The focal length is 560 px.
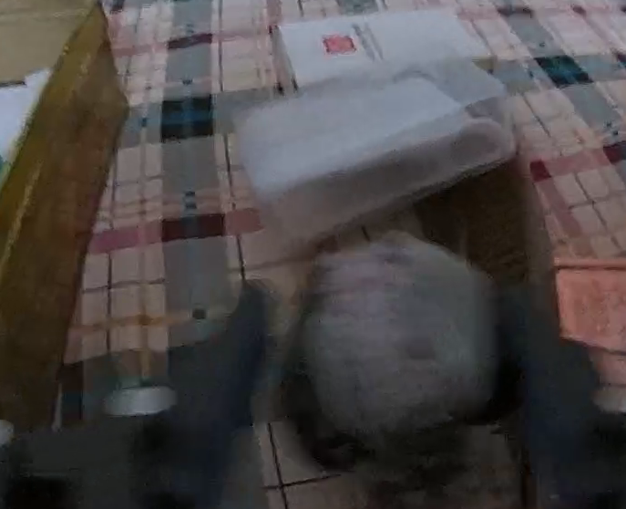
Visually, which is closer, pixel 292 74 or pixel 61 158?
pixel 61 158

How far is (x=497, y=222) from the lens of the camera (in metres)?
0.159

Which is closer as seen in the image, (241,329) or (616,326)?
(241,329)

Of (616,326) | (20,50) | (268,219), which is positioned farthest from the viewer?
(20,50)

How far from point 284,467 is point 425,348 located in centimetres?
6.1

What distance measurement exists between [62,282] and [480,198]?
0.130 m

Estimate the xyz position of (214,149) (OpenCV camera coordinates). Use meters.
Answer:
(-0.037, -0.038, 0.201)

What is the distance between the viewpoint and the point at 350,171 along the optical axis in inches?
5.96

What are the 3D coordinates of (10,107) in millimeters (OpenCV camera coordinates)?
(-131, -56, 208)

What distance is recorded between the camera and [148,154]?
0.656 feet

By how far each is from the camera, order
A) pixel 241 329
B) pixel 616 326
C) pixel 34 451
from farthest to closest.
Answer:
pixel 616 326 > pixel 241 329 > pixel 34 451

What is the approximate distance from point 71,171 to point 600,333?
16.0cm

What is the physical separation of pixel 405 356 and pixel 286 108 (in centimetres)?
10.7

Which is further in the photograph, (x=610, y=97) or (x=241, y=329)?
(x=610, y=97)

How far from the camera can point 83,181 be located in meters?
0.171

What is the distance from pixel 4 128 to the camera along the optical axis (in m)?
0.201

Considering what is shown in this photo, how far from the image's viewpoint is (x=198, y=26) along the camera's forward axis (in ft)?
0.821

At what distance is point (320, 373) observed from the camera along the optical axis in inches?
3.80

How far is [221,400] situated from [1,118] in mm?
186

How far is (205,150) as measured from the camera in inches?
7.91

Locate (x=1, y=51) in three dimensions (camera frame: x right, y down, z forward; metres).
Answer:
(-0.138, -0.080, 0.203)

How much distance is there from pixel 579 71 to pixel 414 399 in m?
0.202

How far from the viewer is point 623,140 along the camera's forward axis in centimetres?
19.8
